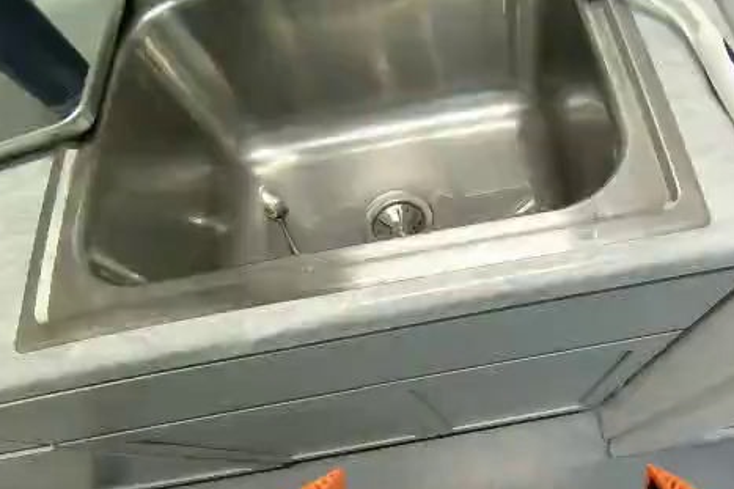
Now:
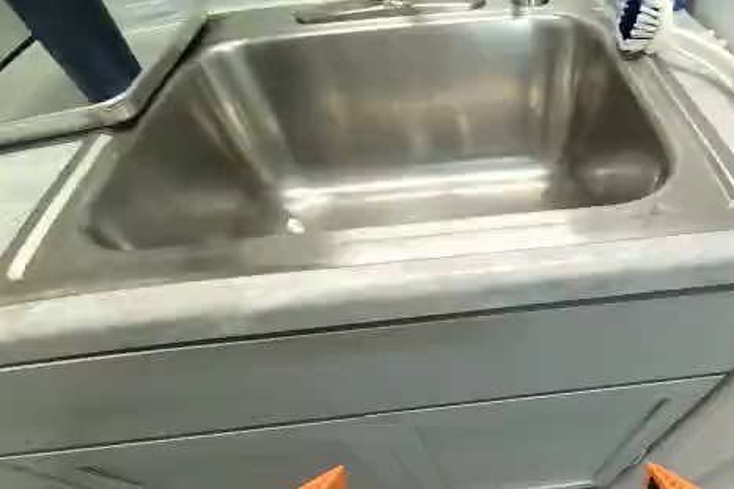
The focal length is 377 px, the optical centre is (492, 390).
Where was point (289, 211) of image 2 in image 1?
[260, 176]
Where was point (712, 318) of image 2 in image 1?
[658, 298]
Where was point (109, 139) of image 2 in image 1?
[76, 154]
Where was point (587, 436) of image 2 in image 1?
[565, 379]
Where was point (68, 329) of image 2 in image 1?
[107, 365]
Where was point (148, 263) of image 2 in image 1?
[156, 299]
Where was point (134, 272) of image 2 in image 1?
[147, 309]
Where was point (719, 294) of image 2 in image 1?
[659, 284]
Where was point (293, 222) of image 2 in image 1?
[265, 190]
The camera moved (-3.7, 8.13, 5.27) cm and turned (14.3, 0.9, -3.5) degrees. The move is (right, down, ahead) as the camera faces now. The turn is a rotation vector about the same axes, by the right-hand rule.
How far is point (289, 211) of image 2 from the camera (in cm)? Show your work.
Match in image 1: (260, 176)
Lens distortion: small
Corrected for the turn = (260, 176) rotated by (-14.3, -0.9, 3.5) degrees = (286, 274)
Parallax in y = 274 − 211 = 63 px
Pixels from centre = 274 − 390 = -116 px
Depth = (focal length × move down − pixels from centre × move ahead) ÷ parallax = (377 × 8.13 − (-116) × 5.27) ÷ 63 = (3065.01 − (-611.32)) ÷ 63 = 3676.33 ÷ 63 = 58.4 cm
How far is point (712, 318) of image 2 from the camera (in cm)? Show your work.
Match in image 1: (658, 298)
Lens distortion: small
Corrected for the turn = (658, 298) rotated by (-14.3, -0.9, 3.5) degrees = (649, 404)
Parallax in y = 404 − 318 = 86 px
Pixels from centre = 404 − 390 = 14 px
Depth = (focal length × move down − pixels from centre × move ahead) ÷ parallax = (377 × 8.13 − 14 × 5.27) ÷ 86 = (3065.01 − 73.78) ÷ 86 = 2991.23 ÷ 86 = 34.8 cm
